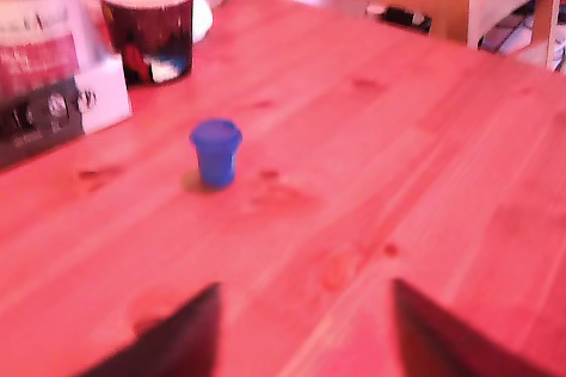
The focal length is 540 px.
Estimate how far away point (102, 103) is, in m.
0.424
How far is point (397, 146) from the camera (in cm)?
43.7
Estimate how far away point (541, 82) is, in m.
0.542
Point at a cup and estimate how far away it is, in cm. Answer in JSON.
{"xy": [145, 6], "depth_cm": 44.9}
